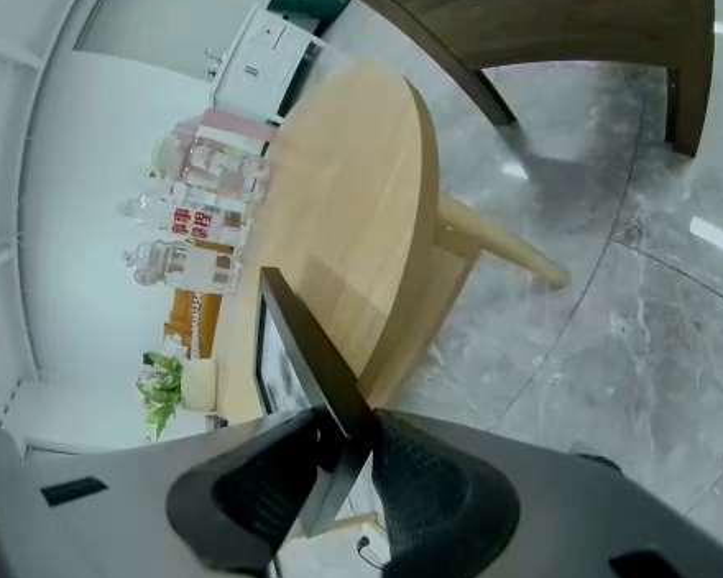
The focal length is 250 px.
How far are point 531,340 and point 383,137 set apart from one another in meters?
0.477

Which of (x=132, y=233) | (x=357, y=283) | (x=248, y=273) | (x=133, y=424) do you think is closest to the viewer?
(x=357, y=283)

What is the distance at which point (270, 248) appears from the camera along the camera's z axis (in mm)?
290

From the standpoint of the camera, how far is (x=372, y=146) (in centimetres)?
14.9

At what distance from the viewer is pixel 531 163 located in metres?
0.466

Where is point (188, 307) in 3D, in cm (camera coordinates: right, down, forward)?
(-206.2, 22.3, 257.0)

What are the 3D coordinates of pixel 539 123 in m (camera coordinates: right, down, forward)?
(0.419, -0.384, 0.449)

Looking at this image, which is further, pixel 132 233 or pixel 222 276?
pixel 132 233

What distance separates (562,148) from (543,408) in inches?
20.93

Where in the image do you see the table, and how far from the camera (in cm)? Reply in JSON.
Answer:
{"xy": [359, 189], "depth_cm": 15.3}

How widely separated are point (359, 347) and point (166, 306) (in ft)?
11.476

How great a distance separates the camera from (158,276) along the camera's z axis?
34.4 centimetres

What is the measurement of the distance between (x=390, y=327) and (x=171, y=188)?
9.355 feet

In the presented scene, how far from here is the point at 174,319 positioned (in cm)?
264.3

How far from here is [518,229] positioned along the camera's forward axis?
1.587ft

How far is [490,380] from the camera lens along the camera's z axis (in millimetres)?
482

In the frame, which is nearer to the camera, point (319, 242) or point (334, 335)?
point (334, 335)

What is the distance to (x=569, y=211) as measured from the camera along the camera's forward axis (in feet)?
1.316
